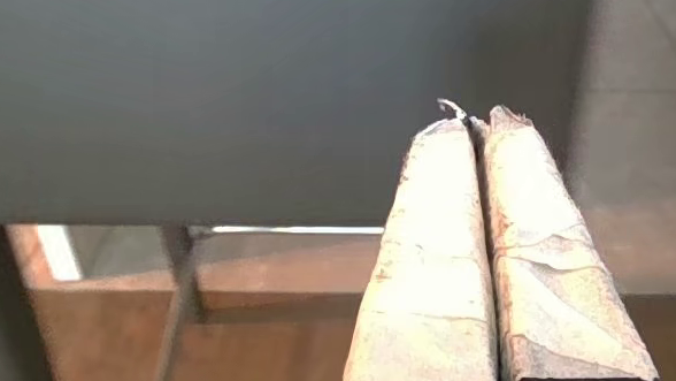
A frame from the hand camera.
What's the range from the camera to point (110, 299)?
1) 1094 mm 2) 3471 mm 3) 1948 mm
1)

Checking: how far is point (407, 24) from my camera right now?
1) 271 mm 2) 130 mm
1)

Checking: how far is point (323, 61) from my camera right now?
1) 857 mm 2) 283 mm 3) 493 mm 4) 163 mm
2)

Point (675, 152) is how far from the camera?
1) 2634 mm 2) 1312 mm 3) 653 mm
2)

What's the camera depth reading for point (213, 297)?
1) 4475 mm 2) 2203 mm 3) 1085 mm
3)

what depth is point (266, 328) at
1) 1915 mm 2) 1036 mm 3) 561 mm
2)

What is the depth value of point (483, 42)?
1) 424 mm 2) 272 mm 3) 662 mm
2)

